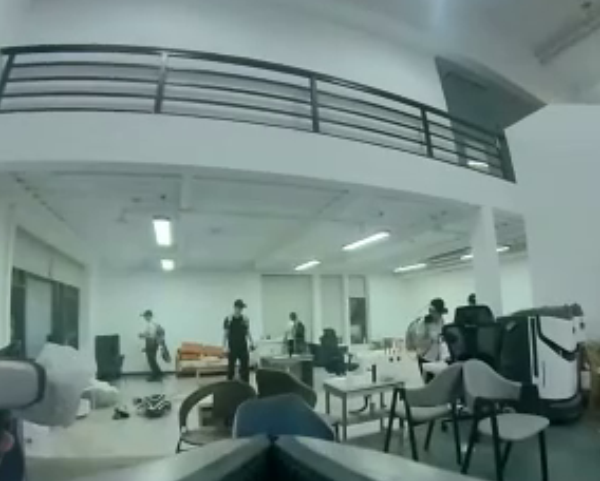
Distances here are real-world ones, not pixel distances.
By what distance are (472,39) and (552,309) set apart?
17.263 ft

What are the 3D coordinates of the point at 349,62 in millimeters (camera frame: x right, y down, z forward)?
(750, -2624, 4433)

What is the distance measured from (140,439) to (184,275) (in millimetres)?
4103

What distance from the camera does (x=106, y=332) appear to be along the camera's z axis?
237.14 inches

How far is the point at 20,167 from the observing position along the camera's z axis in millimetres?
2441

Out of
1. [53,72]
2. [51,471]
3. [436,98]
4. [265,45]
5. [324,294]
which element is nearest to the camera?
[51,471]

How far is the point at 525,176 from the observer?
4702 mm

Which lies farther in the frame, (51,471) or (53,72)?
(53,72)

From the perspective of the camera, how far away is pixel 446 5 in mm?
5169

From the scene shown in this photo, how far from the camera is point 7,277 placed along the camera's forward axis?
9.888 feet

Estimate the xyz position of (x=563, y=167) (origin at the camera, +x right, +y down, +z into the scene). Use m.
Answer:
(3.879, -1.144, 4.031)

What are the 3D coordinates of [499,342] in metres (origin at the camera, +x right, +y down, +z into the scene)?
(1.938, 0.942, 2.734)

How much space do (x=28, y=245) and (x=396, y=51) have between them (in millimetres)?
6762

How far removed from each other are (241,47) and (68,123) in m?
2.34

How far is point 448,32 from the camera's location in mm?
5178

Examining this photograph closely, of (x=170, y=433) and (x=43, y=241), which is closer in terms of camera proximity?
(x=170, y=433)

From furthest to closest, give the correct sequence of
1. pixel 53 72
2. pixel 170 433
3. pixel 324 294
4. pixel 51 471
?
pixel 324 294 → pixel 170 433 → pixel 53 72 → pixel 51 471

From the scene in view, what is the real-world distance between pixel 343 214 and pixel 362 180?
1669 mm

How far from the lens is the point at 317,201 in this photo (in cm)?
446.4

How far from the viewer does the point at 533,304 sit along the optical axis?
169.26 inches

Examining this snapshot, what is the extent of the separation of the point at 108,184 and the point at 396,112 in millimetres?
3871

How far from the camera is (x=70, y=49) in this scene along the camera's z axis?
2.86 m

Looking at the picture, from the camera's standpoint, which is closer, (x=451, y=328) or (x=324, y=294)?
(x=451, y=328)
